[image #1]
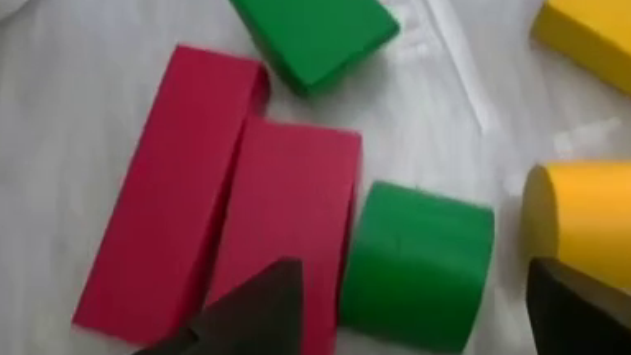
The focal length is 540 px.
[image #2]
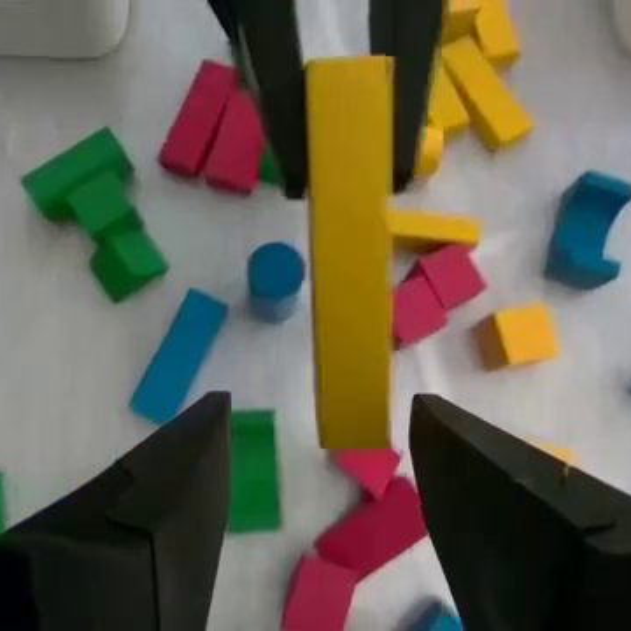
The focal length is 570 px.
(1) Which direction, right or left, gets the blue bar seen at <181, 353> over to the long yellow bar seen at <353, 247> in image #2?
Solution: right
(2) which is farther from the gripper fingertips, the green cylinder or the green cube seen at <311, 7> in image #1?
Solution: the green cube
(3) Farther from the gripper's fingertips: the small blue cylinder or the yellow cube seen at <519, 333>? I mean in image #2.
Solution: the yellow cube
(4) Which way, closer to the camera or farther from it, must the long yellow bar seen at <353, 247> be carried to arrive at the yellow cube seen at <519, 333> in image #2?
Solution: farther
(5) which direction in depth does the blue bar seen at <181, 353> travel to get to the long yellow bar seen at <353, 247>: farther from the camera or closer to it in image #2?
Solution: closer
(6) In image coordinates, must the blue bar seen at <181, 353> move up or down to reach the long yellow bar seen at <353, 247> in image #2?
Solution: up
